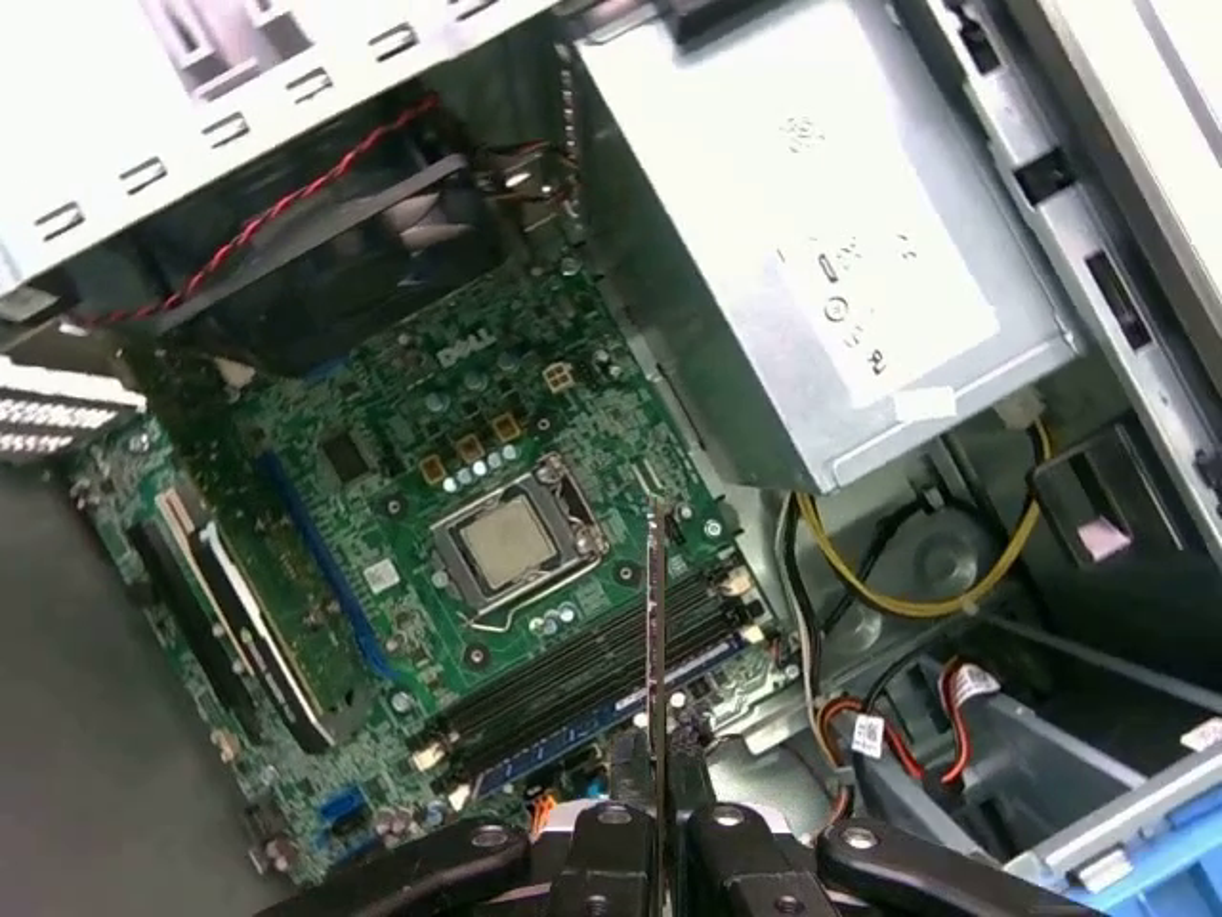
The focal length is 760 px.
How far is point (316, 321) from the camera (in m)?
0.243
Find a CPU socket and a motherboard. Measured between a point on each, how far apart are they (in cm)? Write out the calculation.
CPU socket: pixel (527, 535), depth: about 32.8 cm
Motherboard: pixel (379, 554), depth: about 33.3 cm
Difference in the image plane: about 6.7 cm
Depth difference = 33.3 - 32.8 = 0.5 cm
Distance = sqrt(difference in the image plane^2 + depth difference^2) = sqrt(6.7^2 + 0.5^2) = 6.7 cm
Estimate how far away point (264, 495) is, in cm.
30.5
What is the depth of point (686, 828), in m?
0.116
